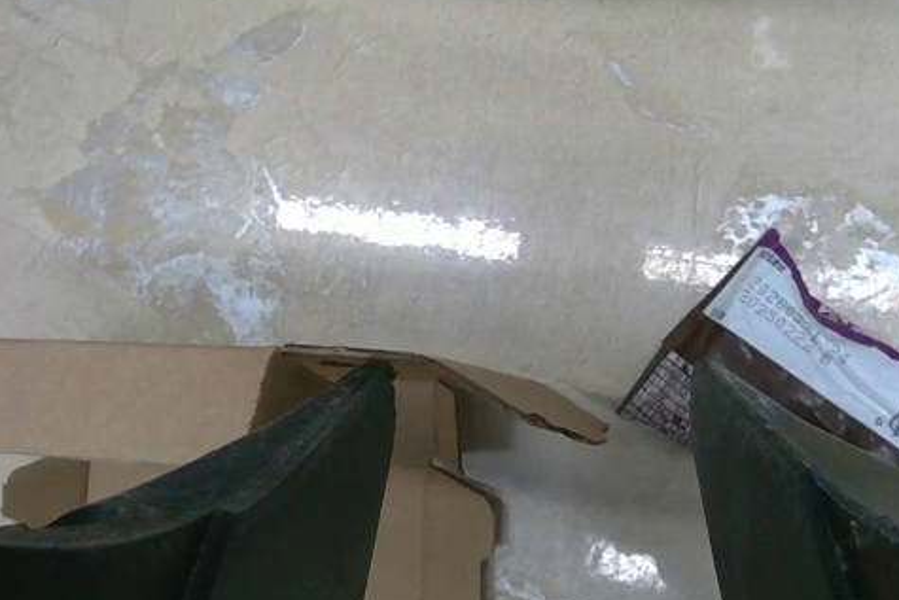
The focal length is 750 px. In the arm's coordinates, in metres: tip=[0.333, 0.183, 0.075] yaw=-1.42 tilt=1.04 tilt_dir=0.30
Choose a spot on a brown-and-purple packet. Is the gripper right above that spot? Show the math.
Brown-and-purple packet: at (759, 322)
Spot straight below the gripper: (595, 382)
Gap right in the picture ≈ 0.045 m
Gap up in the picture ≈ 0.013 m
Picture right, in the arm's axes = (cos(yaw), sin(yaw)) = (cos(-1.42), sin(-1.42)) = (0.150, -0.989)
Picture up, in the arm's axes = (-sin(yaw), cos(yaw)) = (0.989, 0.150)
Move = gap right * picture right + gap up * picture up = 0.045 * (0.150, -0.989) + 0.013 * (0.989, 0.150) = (0.020, -0.043) m
New position = tip + move = (0.333, 0.183) + (0.020, -0.043) = (0.353, 0.140) m
Distance to move = sqrt(0.020^2 + (-0.043)^2) = 0.047 m
Lined up (within 0.02 m)? 0.047 >= 0.02, so no
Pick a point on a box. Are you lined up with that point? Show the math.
Box: at (116, 413)
Spot straight below the gripper: (595, 382)
Gap right in the picture ≈ -0.080 m
Gap up in the picture ≈ -0.007 m
Picture right, in the arm's axes = (cos(yaw), sin(yaw)) = (cos(-1.42), sin(-1.42)) = (0.150, -0.989)
Picture up, in the arm's axes = (-sin(yaw), cos(yaw)) = (0.989, 0.150)
Move = gap right * picture right + gap up * picture up = -0.080 * (0.150, -0.989) + (-0.007) * (0.989, 0.150) = (-0.019, 0.078) m
New position = tip + move = (0.333, 0.183) + (-0.019, 0.078) = (0.314, 0.261) m
Distance to move = sqrt((-0.019)^2 + 0.078^2) = 0.080 m
Lined up (within 0.02 m)? 0.080 >= 0.02, so no
